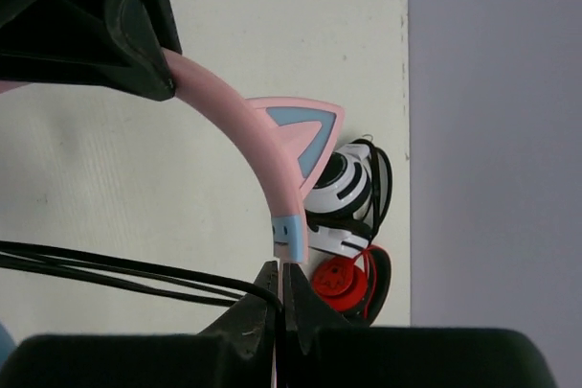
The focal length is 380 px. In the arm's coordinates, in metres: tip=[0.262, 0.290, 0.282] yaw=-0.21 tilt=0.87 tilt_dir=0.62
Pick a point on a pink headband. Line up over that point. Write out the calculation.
Pink headband: at (285, 136)
Going straight down, the gripper lands at: (90, 173)
Gap right in the image ~ 0.029 m
Gap up in the image ~ 0.046 m
Image right, in the arm's axes = (cos(yaw), sin(yaw)) = (cos(-0.21), sin(-0.21)) = (0.978, -0.208)
Image up, in the arm's axes = (-sin(yaw), cos(yaw)) = (0.208, 0.978)
Move = gap right * image right + gap up * image up = 0.029 * (0.978, -0.208) + 0.046 * (0.208, 0.978) = (0.038, 0.039) m
Goal = tip + move = (0.262, 0.290) + (0.038, 0.039) = (0.300, 0.329) m
Distance to move = sqrt(0.038**2 + 0.039**2) = 0.054 m
Lined up to begin with (within 0.02 m)? 0.054 >= 0.02, so no
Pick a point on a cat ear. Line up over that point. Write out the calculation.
Cat ear: at (306, 125)
Going straight down, the gripper lands at: (90, 173)
Gap right in the image ~ 0.040 m
Gap up in the image ~ 0.052 m
Image right, in the arm's axes = (cos(yaw), sin(yaw)) = (cos(-0.21), sin(-0.21)) = (0.978, -0.208)
Image up, in the arm's axes = (-sin(yaw), cos(yaw)) = (0.208, 0.978)
Move = gap right * image right + gap up * image up = 0.040 * (0.978, -0.208) + 0.052 * (0.208, 0.978) = (0.050, 0.043) m
Goal = tip + move = (0.262, 0.290) + (0.050, 0.043) = (0.312, 0.333) m
Distance to move = sqrt(0.050**2 + 0.043**2) = 0.066 m
Lined up to begin with (within 0.02 m)? 0.066 >= 0.02, so no
